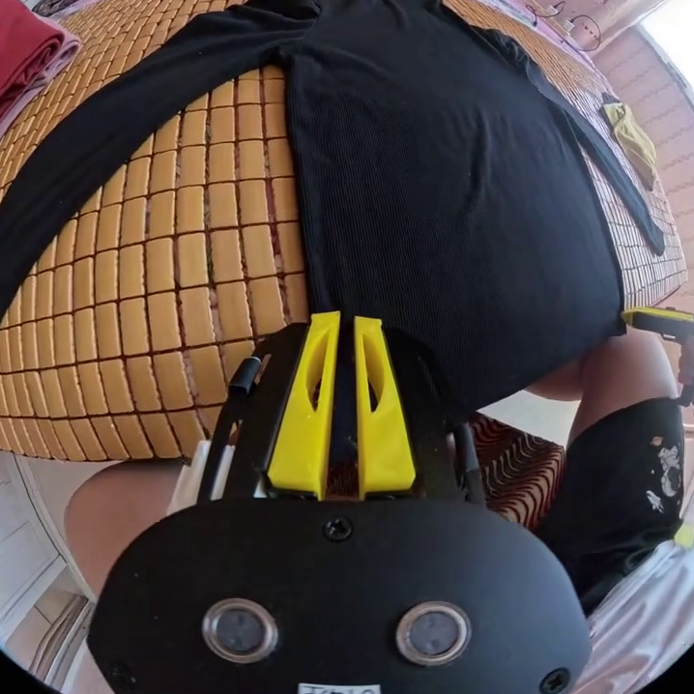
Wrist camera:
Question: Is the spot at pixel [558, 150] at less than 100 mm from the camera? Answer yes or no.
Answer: no

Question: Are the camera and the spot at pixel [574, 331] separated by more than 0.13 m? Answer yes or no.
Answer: yes

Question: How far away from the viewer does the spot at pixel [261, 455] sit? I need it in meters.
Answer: Estimated at 0.068 m.

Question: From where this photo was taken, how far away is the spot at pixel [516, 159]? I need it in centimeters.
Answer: Estimated at 21.6 cm.

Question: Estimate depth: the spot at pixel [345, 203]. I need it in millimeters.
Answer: Around 179 mm.

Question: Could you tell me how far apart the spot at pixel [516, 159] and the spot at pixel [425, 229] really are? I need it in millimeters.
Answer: roughly 169 mm

